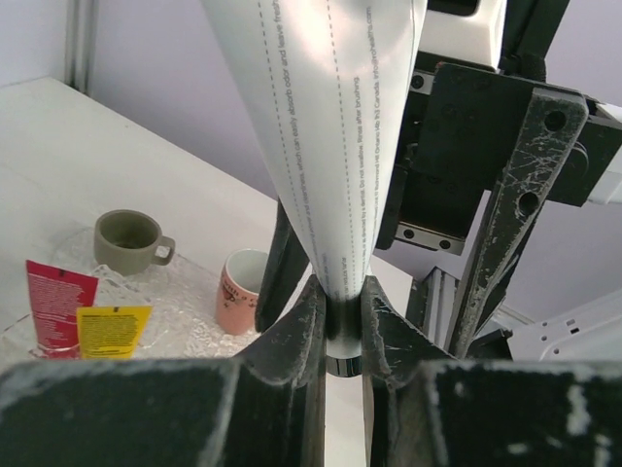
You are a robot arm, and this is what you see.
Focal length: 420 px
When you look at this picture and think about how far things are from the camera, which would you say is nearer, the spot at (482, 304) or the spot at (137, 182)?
The spot at (482, 304).
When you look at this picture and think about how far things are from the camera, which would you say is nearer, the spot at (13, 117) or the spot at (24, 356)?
The spot at (24, 356).
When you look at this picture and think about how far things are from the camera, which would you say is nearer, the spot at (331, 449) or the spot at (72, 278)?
The spot at (72, 278).
